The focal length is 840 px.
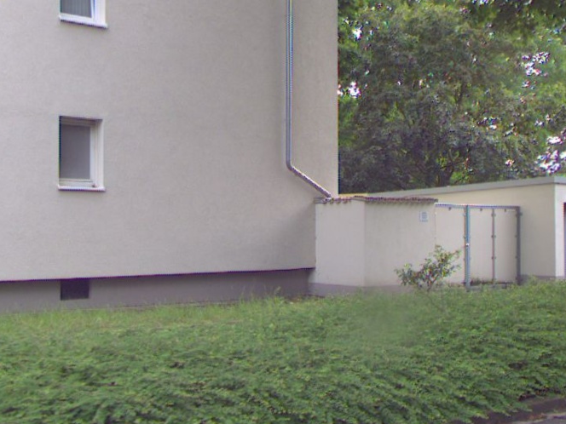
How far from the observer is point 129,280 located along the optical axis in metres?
14.8

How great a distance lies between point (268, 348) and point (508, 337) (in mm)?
2631

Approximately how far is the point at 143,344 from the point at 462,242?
1419cm

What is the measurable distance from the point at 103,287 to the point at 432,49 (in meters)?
22.5

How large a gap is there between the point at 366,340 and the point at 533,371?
1.61 meters

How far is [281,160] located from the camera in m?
17.3

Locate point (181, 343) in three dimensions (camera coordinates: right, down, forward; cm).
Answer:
(-79, 97, 639)

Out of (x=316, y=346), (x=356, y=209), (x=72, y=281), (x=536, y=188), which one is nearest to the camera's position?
(x=316, y=346)

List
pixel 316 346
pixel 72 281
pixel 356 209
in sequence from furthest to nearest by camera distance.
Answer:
pixel 356 209
pixel 72 281
pixel 316 346

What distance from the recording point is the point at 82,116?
14.1 meters

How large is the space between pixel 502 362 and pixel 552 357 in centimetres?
66

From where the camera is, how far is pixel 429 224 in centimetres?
1852

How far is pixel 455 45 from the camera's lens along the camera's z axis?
30285 millimetres

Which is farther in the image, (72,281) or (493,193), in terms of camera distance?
(493,193)

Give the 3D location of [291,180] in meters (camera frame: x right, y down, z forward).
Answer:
(0.13, -0.64, 17.48)

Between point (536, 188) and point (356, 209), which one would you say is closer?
point (356, 209)

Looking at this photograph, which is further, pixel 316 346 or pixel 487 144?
pixel 487 144

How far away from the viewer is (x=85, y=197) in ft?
45.6

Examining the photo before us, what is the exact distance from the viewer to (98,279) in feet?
46.9

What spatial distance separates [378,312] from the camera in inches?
339

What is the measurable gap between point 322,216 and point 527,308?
899 centimetres

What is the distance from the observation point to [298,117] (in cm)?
1765

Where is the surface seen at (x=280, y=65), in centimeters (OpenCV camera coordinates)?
(-12, -287, 1721)
